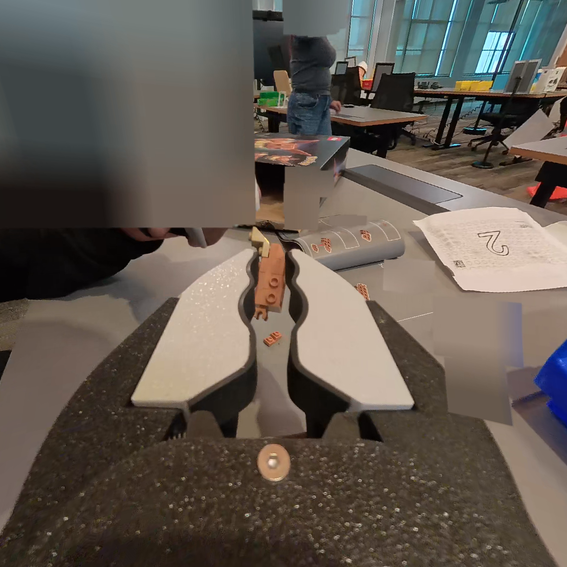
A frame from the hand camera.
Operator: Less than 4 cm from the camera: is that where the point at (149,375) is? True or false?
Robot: false
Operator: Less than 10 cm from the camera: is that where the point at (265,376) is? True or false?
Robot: false
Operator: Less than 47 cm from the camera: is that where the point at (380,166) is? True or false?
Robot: false
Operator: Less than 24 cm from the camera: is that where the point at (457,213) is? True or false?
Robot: false
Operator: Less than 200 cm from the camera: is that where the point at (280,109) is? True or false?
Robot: false
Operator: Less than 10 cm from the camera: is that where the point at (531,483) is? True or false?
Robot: false
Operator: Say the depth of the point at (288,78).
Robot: 308 cm
